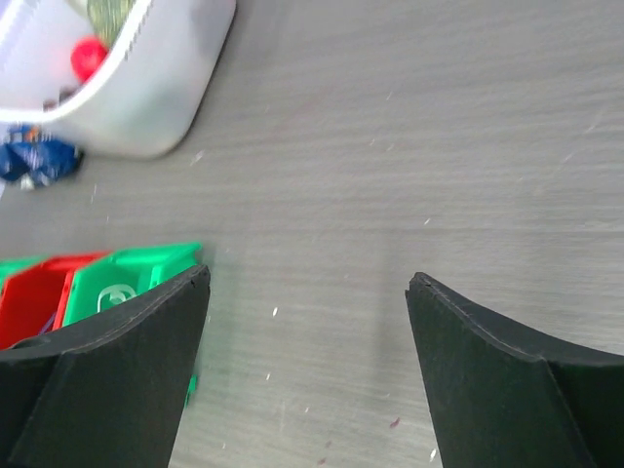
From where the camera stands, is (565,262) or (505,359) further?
(565,262)

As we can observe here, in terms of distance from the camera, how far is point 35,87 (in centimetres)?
53.9

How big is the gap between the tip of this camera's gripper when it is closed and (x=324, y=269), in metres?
0.230

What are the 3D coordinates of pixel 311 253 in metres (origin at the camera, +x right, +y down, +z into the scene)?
(-0.002, 0.021, 0.389)

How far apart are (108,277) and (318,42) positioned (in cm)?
37.9

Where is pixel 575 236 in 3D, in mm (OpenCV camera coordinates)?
(210, 2, 303)

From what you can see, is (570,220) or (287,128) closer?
(570,220)

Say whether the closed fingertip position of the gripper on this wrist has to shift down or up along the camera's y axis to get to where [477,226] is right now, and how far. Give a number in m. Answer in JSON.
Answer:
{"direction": "up", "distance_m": 0.024}

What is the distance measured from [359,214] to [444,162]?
0.311ft

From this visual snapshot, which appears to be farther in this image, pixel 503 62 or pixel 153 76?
pixel 153 76

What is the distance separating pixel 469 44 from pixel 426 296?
0.368 metres

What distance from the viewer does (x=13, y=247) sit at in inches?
23.43

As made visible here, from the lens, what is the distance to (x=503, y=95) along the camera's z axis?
14.31 inches

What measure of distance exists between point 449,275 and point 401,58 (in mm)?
249

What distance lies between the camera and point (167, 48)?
1.424 ft

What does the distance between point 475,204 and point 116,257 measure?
1.268 feet

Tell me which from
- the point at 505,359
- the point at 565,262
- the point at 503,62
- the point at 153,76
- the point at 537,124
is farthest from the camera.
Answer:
the point at 153,76

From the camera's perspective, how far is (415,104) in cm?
39.7

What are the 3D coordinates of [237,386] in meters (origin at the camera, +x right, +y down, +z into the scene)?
(-0.075, 0.151, 0.375)

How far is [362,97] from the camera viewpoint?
427mm

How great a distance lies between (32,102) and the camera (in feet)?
1.741

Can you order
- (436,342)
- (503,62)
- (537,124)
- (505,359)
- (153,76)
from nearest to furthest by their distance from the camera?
(505,359) < (436,342) < (537,124) < (503,62) < (153,76)

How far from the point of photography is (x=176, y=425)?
12.0 cm

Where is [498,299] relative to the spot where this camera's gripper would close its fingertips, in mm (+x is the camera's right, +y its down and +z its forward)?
(154, 36, 161)

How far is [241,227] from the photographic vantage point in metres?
0.434

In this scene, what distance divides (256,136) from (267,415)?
313mm

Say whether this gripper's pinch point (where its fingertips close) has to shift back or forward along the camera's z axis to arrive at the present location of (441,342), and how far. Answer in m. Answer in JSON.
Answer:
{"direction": "back", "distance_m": 0.037}
